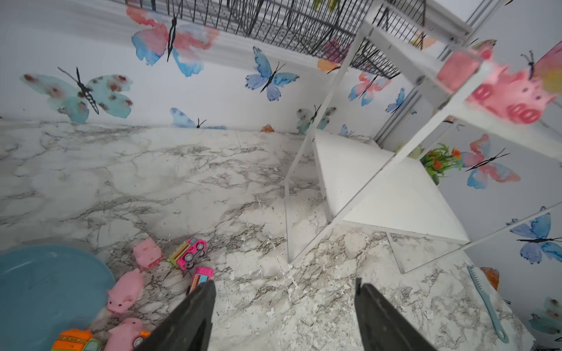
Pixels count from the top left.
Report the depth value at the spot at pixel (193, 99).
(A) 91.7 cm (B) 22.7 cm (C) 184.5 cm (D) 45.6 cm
D
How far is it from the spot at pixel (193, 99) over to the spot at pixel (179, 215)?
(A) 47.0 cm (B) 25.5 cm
B
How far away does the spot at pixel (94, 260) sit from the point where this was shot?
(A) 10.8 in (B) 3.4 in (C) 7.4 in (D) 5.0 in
A
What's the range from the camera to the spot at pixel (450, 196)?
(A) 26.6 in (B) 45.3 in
A
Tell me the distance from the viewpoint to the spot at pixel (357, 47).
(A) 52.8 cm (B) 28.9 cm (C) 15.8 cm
B
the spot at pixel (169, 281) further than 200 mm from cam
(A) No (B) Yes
B
